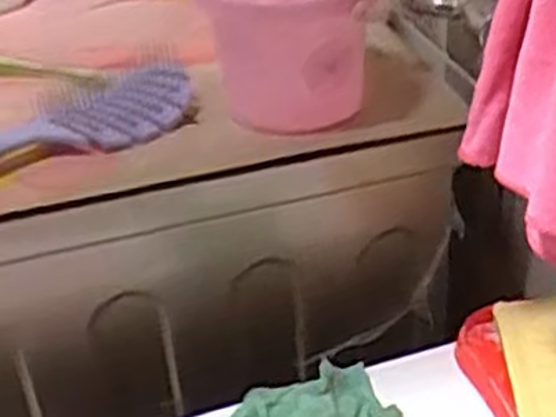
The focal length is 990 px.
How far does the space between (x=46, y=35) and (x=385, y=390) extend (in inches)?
17.51

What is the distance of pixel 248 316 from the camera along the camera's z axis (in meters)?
0.768

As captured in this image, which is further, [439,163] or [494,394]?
[439,163]

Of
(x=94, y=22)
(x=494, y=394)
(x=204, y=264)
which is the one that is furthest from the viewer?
(x=94, y=22)

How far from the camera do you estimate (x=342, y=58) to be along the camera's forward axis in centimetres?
71.5

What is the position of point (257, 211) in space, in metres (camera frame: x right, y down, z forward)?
(-0.013, 0.003, 0.703)

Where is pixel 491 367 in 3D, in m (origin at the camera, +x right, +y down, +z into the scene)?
(0.146, 0.110, 0.663)

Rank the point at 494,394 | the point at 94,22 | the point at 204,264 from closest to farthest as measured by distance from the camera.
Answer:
the point at 494,394 → the point at 204,264 → the point at 94,22

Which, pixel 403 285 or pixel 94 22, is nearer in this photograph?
pixel 403 285

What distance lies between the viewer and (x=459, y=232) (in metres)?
0.772

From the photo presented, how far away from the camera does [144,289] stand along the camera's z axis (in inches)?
28.46

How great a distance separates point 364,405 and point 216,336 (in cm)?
16.5

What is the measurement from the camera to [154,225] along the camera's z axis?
69.2 centimetres

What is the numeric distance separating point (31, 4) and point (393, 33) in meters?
0.334

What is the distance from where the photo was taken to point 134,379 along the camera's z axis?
0.728 m

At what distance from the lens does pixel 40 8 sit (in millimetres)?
946

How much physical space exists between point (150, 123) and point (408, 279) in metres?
0.233

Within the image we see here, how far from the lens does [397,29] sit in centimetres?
84.4

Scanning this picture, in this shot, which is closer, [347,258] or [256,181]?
[256,181]

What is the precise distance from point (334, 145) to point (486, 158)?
0.480ft

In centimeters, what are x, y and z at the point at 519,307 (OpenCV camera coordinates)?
(17.2, 7.1, 69.2)

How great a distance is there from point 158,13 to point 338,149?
0.857ft

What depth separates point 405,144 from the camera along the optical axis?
70.7 centimetres
